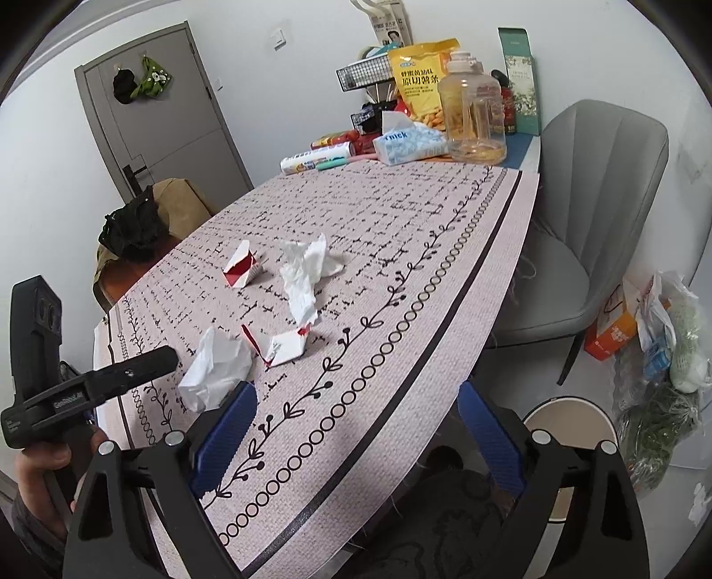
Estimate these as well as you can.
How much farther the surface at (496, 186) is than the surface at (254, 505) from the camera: 21 centimetres.
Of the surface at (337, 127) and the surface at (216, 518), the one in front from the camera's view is the surface at (216, 518).
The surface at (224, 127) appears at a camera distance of 148 centimetres.
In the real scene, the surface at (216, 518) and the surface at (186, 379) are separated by 12 centimetres, point to point.
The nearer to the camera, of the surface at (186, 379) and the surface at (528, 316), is the surface at (186, 379).
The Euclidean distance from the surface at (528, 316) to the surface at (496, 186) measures 31 centimetres.
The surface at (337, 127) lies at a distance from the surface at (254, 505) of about 134 centimetres.
